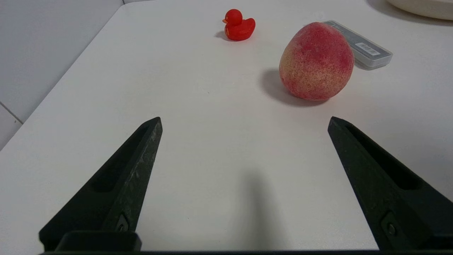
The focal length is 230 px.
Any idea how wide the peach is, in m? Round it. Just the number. 0.07
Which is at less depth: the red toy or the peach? peach
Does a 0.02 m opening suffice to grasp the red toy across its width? no
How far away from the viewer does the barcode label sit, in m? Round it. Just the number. 0.31
